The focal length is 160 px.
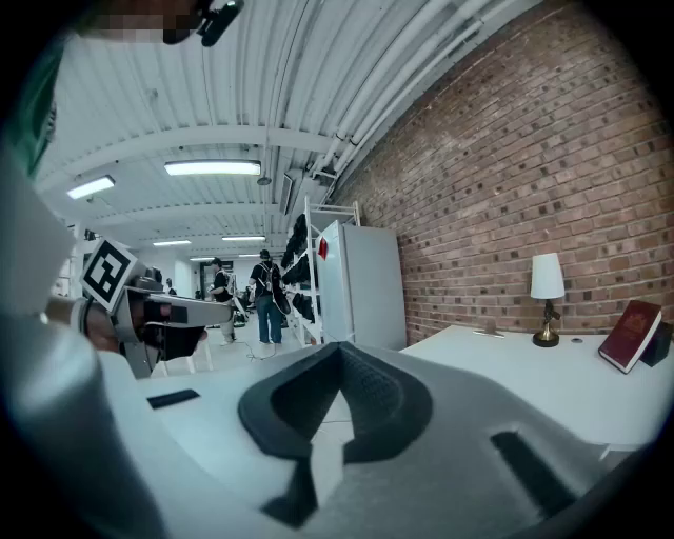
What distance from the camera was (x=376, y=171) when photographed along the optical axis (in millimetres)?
1544

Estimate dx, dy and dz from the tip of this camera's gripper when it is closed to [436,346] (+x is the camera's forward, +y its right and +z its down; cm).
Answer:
(56.7, 49.4, 35.8)

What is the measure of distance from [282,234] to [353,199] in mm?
3104

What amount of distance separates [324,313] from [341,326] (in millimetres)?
324

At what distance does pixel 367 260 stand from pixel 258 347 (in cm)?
271.0

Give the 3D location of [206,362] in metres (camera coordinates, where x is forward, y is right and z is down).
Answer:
(1.835, -2.074, 1.535)

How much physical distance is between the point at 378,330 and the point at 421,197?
3.431 ft

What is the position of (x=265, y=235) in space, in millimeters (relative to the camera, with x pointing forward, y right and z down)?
(4506, -2206, -895)

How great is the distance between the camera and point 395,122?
1.185 meters

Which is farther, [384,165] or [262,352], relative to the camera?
[262,352]

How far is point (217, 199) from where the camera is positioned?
8.769ft

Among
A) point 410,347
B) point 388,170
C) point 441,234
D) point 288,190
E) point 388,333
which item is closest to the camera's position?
point 410,347

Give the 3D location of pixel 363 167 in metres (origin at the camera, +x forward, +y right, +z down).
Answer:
(1.744, 0.298, -1.177)

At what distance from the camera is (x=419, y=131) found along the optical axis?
979 mm

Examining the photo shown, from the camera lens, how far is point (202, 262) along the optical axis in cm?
417.5

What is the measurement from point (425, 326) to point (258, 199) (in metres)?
3.584

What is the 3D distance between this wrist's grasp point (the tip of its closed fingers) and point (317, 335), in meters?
1.512

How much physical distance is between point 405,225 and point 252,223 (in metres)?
4.252

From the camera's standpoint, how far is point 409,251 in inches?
49.09

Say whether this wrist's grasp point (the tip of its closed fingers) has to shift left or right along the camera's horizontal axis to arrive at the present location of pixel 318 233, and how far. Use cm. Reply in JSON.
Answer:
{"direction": "left", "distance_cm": 20.1}

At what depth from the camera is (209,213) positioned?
9.149 feet

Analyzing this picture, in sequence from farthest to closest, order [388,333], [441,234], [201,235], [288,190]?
[201,235] → [288,190] → [388,333] → [441,234]

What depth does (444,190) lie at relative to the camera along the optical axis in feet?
2.956

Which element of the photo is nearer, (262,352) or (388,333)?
(388,333)

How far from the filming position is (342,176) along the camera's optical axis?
2.230 metres

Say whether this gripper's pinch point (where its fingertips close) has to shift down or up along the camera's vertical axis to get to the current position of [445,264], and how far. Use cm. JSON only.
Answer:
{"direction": "up", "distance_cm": 5.4}

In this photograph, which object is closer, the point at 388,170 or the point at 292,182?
the point at 388,170
